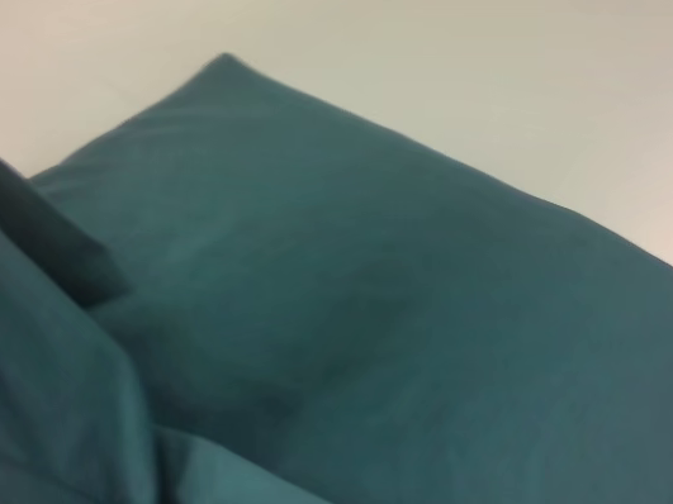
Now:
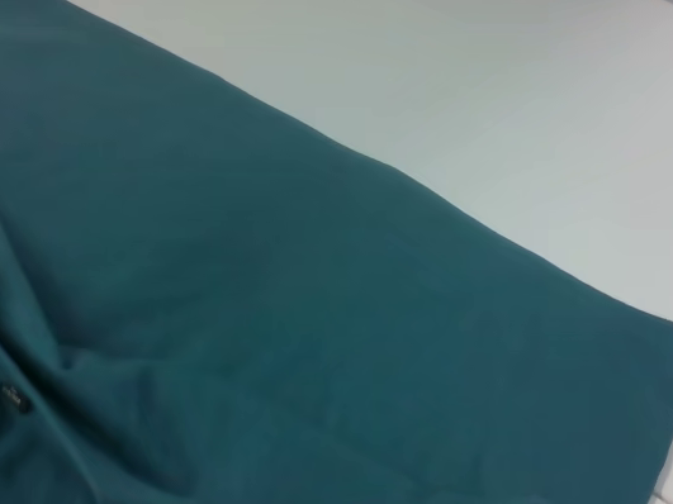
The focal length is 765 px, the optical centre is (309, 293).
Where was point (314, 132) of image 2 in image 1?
[495, 184]
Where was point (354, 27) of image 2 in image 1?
[528, 70]
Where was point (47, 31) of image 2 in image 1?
[254, 109]
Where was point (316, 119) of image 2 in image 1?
[496, 171]
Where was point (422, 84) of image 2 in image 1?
[599, 123]
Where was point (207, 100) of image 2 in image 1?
[394, 162]
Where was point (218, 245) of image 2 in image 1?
[414, 302]
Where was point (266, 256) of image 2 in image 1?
[458, 310]
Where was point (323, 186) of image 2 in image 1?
[507, 238]
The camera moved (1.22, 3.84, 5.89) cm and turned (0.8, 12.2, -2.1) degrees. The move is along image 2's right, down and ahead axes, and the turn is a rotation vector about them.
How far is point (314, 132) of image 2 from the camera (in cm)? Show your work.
In image 1: (495, 184)
Lens distortion: small
Without the rotation = (495, 184) rotated by (-0.8, -12.2, 2.1) degrees = (332, 202)
Disparity in y = 202 − 132 = 70 px
Pixels from centre = 202 − 293 = -91 px
Depth = (focal length × move down − pixels from centre × move ahead) / disparity = (765 × 3.84 − (-91) × 5.89) / 70 = (2937.6 − (-535.99)) / 70 = 3473.59 / 70 = 49.6 cm
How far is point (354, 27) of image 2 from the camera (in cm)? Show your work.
In image 1: (528, 70)
Lens distortion: small
Without the rotation = (528, 70) rotated by (-0.8, -12.2, 2.1) degrees = (366, 95)
Disparity in y = 95 − 27 = 68 px
Pixels from centre = 95 − 293 = -198 px
Depth = (focal length × move down − pixels from centre × move ahead) / disparity = (765 × 3.84 − (-198) × 5.89) / 68 = (2937.6 − (-1166.22)) / 68 = 4103.82 / 68 = 60.4 cm
